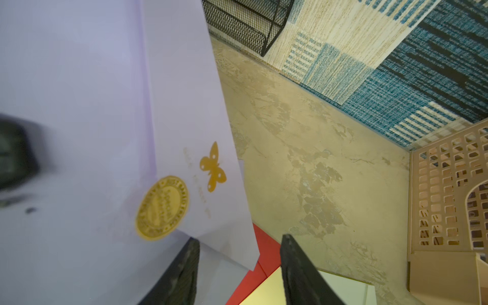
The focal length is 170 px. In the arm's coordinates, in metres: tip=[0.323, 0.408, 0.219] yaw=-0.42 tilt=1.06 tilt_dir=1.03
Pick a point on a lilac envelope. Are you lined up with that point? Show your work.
Lilac envelope: pixel (79, 92)
Spot straight below the gripper: (214, 263)
Offset right in the image: about -0.069 m
Offset up in the image: about 0.036 m
Image right, in the arm's axes = (cos(yaw), sin(yaw)) = (cos(-0.42), sin(-0.42)) = (0.913, -0.408)
Image up, in the arm's axes = (-sin(yaw), cos(yaw)) = (0.408, 0.913)
Move = offset right * image right + offset up * image up = -0.069 * (0.913, -0.408) + 0.036 * (0.408, 0.913) = (-0.048, 0.061) m
Target = tip + move = (0.323, 0.408) + (-0.048, 0.061) = (0.275, 0.469) m
Length of the move = sqrt((-0.048)^2 + 0.061^2) = 0.078 m
Lined up (within 0.02 m)? 0.078 >= 0.02, so no
